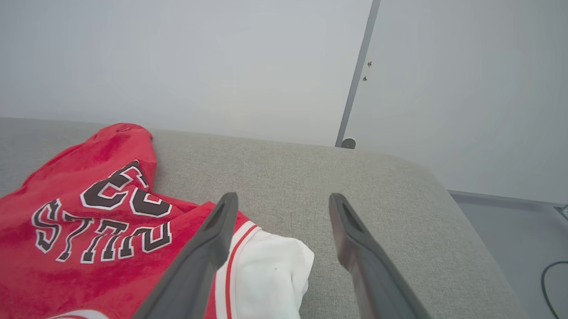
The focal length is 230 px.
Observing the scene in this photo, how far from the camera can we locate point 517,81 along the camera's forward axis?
0.576 m

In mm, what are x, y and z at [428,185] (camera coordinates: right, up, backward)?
(253, -45, -402)

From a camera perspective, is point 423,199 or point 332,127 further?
point 332,127

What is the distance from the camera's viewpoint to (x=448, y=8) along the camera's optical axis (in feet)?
1.672

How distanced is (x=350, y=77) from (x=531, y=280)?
763 mm

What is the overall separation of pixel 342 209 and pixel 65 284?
0.259 metres

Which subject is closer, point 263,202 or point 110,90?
point 263,202

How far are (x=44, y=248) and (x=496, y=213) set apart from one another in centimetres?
118.6

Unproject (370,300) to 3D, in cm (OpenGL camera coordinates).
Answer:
(2.5, -4.0, -6.3)

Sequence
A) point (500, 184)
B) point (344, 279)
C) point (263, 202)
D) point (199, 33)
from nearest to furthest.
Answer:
1. point (344, 279)
2. point (263, 202)
3. point (199, 33)
4. point (500, 184)

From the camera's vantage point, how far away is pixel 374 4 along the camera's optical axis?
50.1 cm

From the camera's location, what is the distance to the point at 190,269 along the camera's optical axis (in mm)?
65

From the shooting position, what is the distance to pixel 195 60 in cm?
56.1

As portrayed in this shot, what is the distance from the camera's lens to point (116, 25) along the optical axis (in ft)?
1.715

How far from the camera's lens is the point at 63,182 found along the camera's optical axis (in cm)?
25.8

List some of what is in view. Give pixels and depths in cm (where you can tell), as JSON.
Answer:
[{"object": "thin dark vertical strip", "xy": [354, 84], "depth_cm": 59.0}, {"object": "thin black cable", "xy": [543, 281]}, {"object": "flat light-grey panel", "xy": [474, 83], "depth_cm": 59.3}]

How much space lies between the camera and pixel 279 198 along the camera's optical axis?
1.037ft

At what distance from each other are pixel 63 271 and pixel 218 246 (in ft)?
0.735
